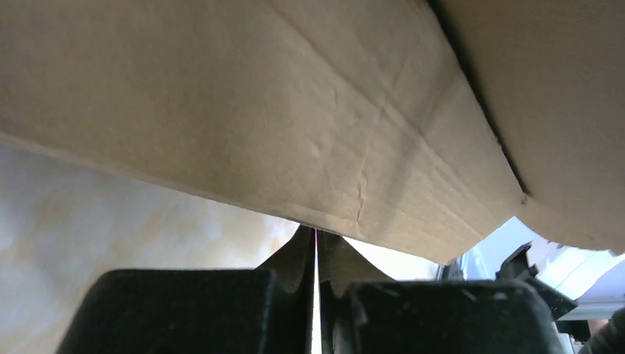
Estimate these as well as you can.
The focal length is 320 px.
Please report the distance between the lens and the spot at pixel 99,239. 13.9 centimeters
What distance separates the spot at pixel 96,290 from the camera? 3.3 centimeters
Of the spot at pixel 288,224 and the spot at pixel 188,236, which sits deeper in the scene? the spot at pixel 288,224
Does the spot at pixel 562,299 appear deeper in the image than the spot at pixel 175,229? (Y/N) Y
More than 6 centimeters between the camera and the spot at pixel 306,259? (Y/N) Y
